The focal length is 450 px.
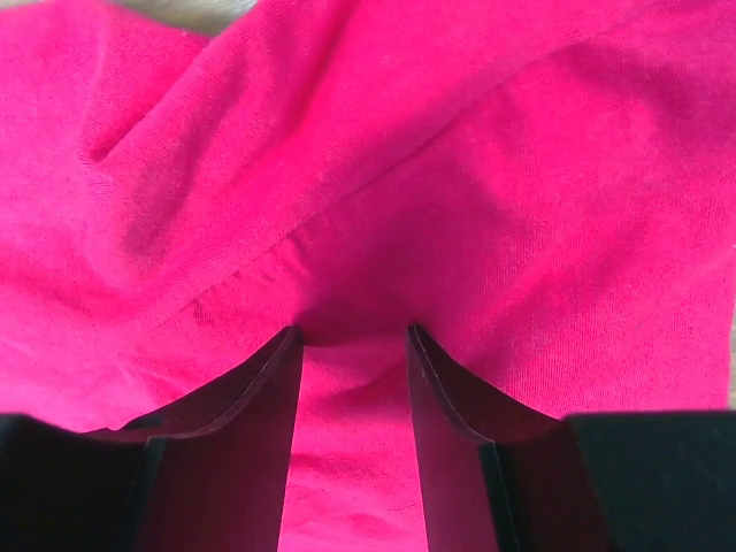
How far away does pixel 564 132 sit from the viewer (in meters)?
0.120

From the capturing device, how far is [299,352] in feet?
0.459

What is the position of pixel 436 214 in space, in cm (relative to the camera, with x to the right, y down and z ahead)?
(1.9, -1.9, 13.1)

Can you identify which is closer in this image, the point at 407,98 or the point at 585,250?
the point at 407,98

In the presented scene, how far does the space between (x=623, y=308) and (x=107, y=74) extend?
0.532 feet

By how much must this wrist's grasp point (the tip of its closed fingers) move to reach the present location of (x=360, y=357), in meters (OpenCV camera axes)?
(0.002, 0.007, 0.006)

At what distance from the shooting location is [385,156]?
4.80 inches

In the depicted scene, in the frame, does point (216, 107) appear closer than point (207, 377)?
Yes

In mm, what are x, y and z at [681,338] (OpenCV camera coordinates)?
(102, 20, 146)

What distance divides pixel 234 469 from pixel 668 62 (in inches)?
5.33

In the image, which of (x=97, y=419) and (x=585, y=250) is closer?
(x=585, y=250)

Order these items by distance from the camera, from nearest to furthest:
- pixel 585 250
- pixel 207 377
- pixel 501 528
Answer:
pixel 501 528, pixel 585 250, pixel 207 377

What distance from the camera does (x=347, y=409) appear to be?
0.537 feet

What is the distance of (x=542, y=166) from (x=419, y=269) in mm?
46

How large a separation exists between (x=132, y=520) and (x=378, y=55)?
10.4cm

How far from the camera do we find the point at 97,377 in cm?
16.4

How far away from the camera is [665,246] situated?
131mm

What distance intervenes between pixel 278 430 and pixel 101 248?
0.255 ft

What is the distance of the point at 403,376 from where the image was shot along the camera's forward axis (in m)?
0.160

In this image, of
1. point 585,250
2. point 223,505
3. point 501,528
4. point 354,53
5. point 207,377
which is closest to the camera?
point 501,528

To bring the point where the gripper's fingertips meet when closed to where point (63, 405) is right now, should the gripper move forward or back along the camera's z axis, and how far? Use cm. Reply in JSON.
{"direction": "forward", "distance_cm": 2.2}

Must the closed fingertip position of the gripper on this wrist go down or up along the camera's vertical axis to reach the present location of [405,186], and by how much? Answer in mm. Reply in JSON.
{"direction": "up", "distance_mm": 46}

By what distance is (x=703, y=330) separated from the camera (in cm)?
14.4

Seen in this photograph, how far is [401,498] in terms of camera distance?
0.180m

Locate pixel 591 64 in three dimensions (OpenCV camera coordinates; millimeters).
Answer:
(56, -54, 114)

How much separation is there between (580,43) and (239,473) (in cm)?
12.4

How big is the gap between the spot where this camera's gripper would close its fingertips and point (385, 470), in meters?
0.064
